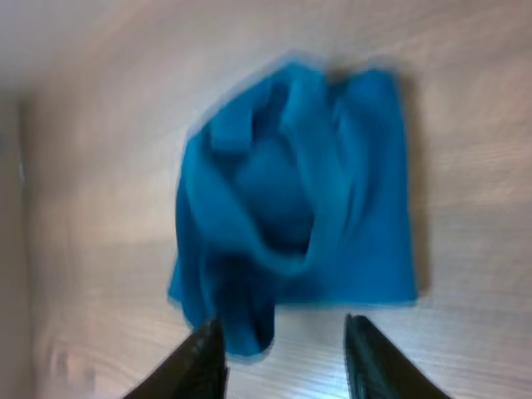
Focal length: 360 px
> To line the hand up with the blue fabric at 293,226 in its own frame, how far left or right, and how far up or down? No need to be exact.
left 2 millimeters, then down 86 millimeters
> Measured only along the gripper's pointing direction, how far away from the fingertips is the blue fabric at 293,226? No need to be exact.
213 millimeters
